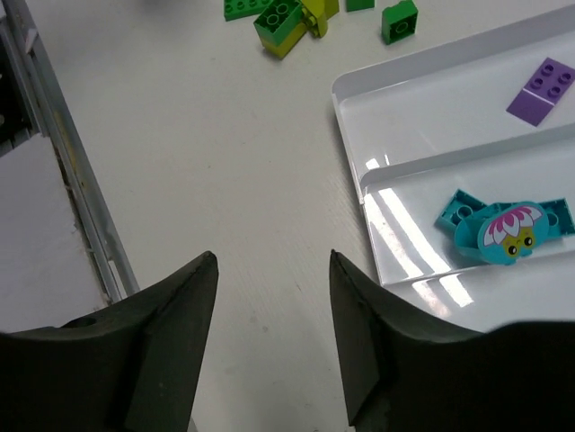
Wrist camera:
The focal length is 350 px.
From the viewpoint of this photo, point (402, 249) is 33.3cm away.
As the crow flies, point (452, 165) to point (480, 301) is 13.0cm.
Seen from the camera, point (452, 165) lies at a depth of 34.1cm.
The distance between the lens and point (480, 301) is 30.9cm.
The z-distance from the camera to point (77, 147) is 46.3cm.
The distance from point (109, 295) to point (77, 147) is 20.9cm.
